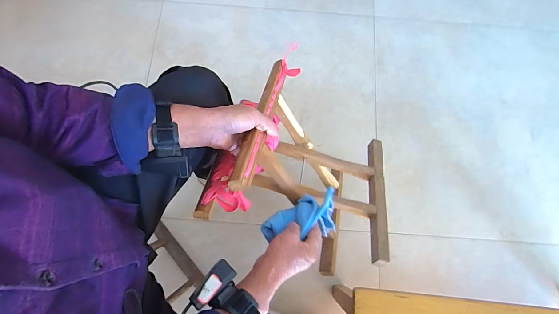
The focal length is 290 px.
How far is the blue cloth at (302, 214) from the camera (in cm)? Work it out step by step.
Opposite edges: (260, 230), (333, 208)
Actual span ≈ 13.9 cm
Span in pixels = √((333 − 260)² + (230 − 208)²) = 76 px
Depth = focal length × actual span / span in pixels = 290 × 13.9 / 76 = 53.0 cm
